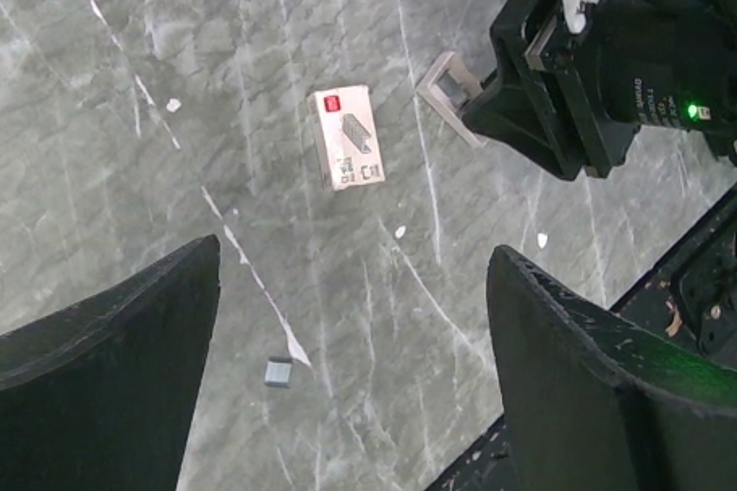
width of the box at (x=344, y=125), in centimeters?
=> 3.1 cm
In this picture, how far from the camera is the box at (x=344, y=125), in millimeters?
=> 336 mm
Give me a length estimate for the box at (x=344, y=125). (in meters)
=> 0.051 m
